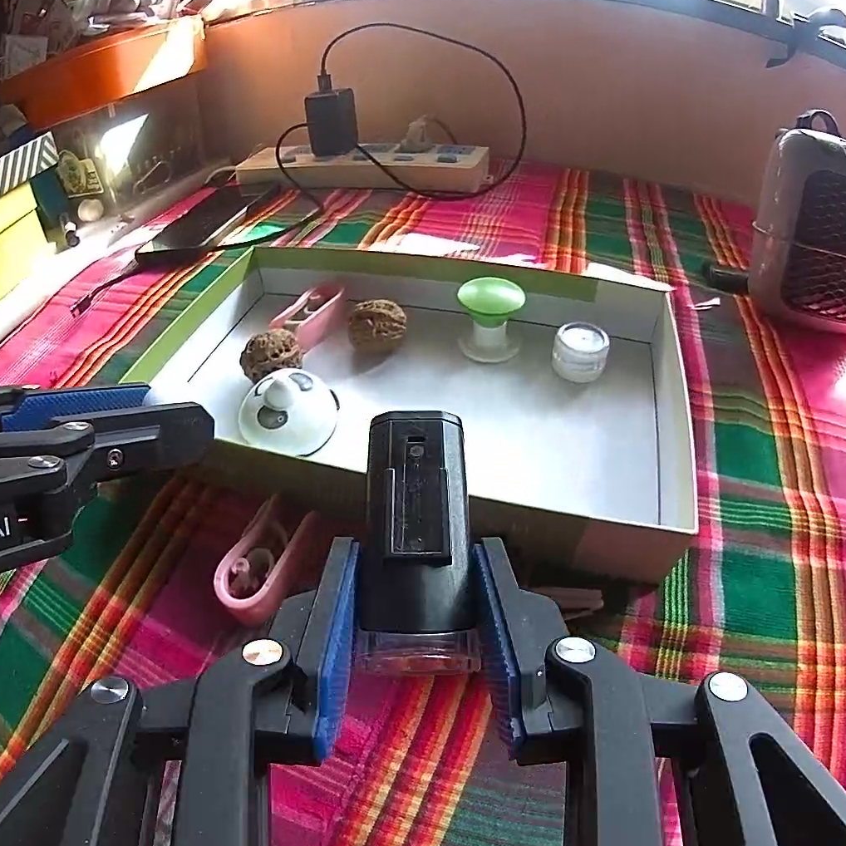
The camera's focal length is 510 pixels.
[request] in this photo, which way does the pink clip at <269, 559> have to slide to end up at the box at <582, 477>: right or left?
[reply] Right.
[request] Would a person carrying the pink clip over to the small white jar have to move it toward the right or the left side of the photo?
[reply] Right.
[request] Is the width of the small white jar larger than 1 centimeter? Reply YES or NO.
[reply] YES.
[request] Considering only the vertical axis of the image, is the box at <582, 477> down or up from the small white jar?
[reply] Down.
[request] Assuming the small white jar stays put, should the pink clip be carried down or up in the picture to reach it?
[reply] Up.
